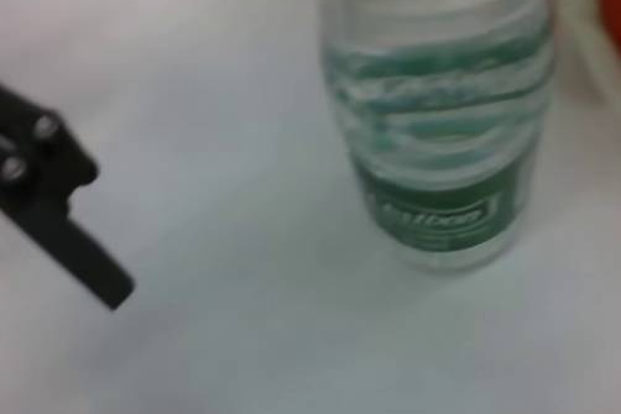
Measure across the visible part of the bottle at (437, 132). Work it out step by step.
True size ≈ 5.3 cm
Edges: (343, 132), (539, 132)
Size in the image = 539 − 343 = 196 px
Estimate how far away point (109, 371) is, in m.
0.292
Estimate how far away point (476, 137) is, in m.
0.185
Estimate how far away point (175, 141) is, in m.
0.316
